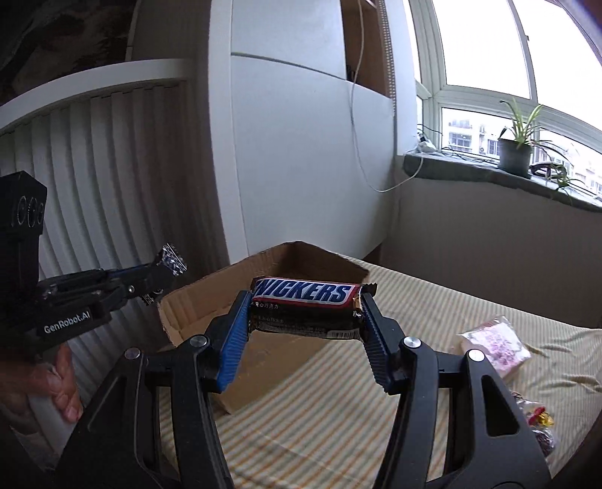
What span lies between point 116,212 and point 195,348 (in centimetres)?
37.1

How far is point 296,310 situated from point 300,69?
0.416 metres

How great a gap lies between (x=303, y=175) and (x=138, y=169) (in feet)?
0.987

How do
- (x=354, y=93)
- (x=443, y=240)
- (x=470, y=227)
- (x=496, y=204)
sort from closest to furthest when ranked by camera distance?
(x=354, y=93) → (x=496, y=204) → (x=470, y=227) → (x=443, y=240)

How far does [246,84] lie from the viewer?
10.98 inches

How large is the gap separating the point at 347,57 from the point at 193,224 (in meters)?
0.759

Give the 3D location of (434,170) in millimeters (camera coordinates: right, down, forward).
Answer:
(433, -219, 648)

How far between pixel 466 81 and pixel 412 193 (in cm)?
103.1

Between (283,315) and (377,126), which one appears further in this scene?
(377,126)

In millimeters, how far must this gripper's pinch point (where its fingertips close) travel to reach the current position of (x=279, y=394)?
154

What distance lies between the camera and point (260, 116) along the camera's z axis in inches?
12.46

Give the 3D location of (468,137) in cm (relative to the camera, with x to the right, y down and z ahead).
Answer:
(102.1, -61.4, 105.6)

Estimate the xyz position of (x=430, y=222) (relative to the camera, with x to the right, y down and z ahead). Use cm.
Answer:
(44.2, -5.3, 71.0)

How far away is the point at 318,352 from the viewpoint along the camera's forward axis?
0.260 meters

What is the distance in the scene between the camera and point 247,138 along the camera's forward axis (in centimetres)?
31.3

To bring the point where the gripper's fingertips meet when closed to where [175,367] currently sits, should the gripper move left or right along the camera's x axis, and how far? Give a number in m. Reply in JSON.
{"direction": "left", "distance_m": 0.038}

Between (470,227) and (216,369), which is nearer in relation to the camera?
(216,369)

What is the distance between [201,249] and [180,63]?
33.5cm

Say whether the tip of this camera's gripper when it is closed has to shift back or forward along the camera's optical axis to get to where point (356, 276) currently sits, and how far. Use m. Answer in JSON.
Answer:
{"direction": "forward", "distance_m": 0.201}

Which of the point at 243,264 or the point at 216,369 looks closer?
the point at 216,369

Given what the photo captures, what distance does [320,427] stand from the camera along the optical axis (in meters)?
0.167

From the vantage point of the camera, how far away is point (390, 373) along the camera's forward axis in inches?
2.40

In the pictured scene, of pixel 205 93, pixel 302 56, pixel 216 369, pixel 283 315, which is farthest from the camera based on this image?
pixel 302 56

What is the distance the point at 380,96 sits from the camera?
0.578 meters

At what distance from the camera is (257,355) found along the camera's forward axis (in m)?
0.254

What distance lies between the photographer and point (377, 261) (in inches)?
35.48

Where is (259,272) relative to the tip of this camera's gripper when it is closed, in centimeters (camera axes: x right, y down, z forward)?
(-7.2, 2.2, 24.8)
